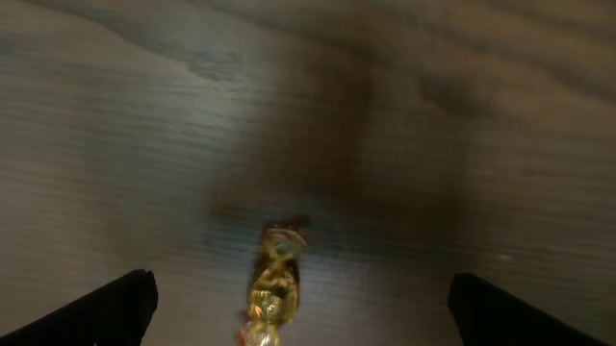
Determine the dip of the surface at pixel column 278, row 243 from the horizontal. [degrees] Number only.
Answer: 27
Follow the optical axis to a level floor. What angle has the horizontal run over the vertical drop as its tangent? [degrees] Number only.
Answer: 13
